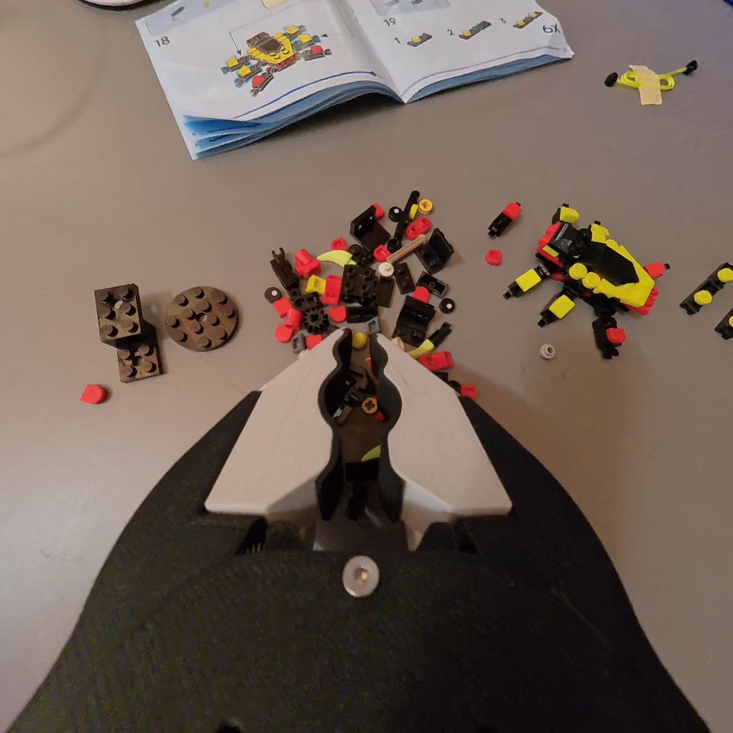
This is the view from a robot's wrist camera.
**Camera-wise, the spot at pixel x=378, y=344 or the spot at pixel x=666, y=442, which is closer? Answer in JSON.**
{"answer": "spot at pixel x=378, y=344"}

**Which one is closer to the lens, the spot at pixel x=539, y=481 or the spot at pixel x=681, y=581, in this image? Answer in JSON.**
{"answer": "spot at pixel x=539, y=481"}

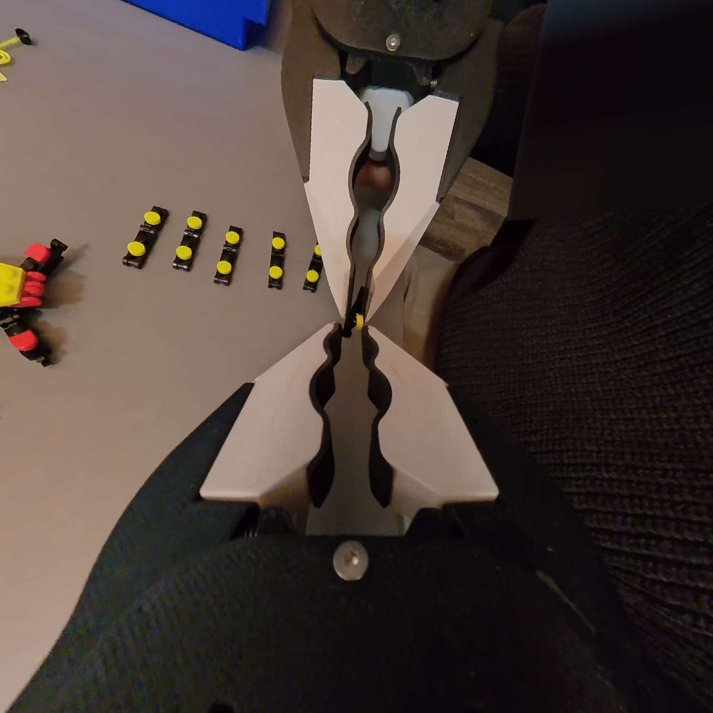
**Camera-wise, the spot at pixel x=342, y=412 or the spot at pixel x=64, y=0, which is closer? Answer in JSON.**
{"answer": "spot at pixel x=342, y=412"}

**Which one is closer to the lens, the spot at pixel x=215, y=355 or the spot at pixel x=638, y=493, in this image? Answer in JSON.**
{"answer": "spot at pixel x=638, y=493"}

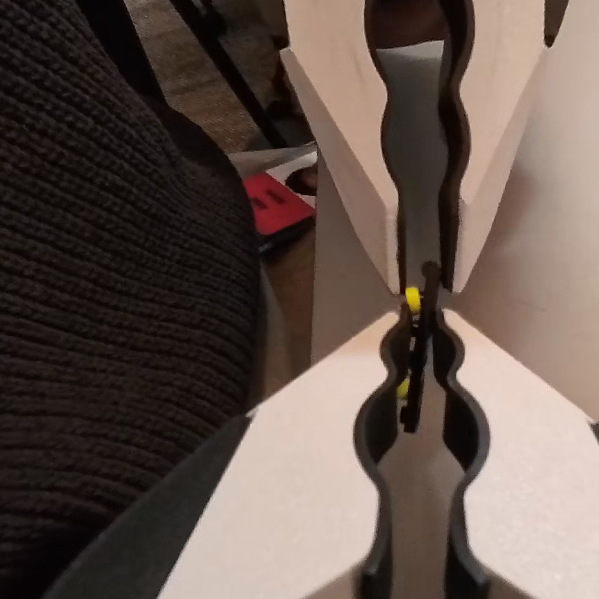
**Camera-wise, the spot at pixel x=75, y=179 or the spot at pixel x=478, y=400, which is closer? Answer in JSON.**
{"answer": "spot at pixel x=478, y=400"}

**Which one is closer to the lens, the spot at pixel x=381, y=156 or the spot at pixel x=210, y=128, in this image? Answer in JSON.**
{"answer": "spot at pixel x=381, y=156"}

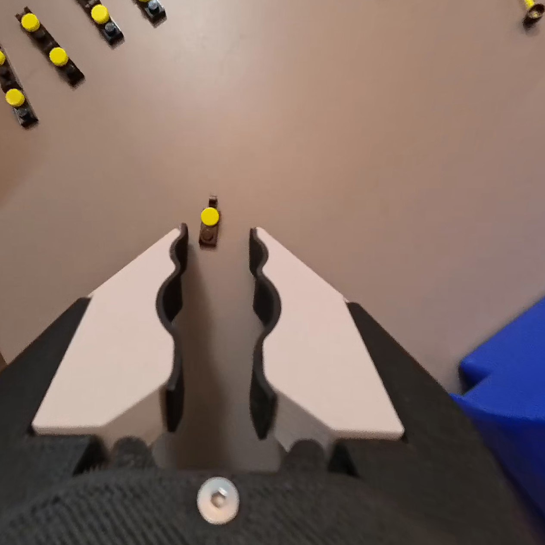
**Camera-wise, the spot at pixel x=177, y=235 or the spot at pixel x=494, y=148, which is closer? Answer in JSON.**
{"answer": "spot at pixel x=177, y=235"}

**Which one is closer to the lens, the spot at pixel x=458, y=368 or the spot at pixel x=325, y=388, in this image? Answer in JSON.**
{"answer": "spot at pixel x=325, y=388"}

